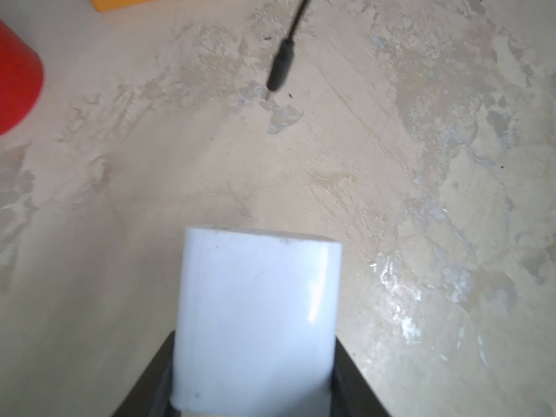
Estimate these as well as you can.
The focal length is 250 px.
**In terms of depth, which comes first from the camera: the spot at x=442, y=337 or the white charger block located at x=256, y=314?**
white charger block located at x=256, y=314

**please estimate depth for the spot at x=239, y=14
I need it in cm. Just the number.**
23.2

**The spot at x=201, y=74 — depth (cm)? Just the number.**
21.4

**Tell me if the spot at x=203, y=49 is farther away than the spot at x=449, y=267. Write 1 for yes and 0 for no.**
1

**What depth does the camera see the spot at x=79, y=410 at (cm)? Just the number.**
14.8

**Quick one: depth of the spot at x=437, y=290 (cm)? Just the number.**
17.8

